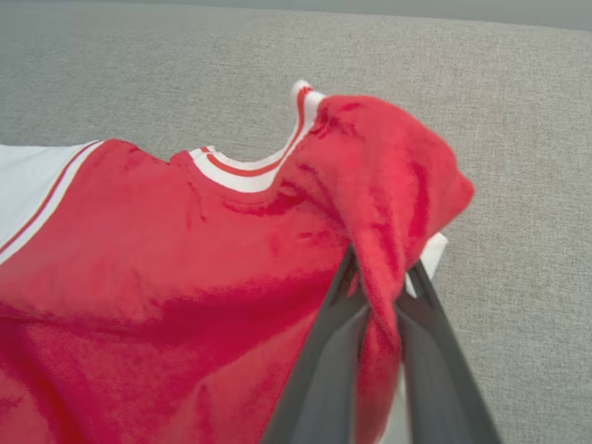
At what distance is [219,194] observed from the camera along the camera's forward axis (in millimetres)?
228

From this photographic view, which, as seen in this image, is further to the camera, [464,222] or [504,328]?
[464,222]

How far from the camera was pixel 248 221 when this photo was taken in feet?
0.681

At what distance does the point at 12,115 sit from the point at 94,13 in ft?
0.443

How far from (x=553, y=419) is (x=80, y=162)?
1.000ft

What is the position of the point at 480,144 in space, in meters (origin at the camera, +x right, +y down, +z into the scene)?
(0.120, -0.051, 0.229)

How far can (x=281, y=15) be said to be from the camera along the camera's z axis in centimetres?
34.3

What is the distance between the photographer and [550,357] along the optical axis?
169 millimetres

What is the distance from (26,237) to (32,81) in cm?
15.3

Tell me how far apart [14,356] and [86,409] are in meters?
0.045

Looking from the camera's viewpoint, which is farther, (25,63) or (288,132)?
(25,63)

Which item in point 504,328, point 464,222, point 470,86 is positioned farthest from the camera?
point 470,86

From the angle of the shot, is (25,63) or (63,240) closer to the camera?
(63,240)

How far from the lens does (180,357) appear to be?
19.0cm

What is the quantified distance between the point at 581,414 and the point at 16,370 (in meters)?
0.265

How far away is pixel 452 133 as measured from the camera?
0.777 ft

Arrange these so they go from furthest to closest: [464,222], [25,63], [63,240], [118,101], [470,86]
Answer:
[25,63], [118,101], [470,86], [63,240], [464,222]

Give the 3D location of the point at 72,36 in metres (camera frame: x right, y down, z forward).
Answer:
(-0.193, -0.161, 0.358)

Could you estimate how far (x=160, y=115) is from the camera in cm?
28.4

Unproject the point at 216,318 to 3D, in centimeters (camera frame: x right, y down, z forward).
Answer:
(-3.5, 4.4, 18.4)

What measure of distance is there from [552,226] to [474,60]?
0.149 m

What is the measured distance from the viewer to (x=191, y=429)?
0.556ft

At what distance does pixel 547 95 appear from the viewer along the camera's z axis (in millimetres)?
242
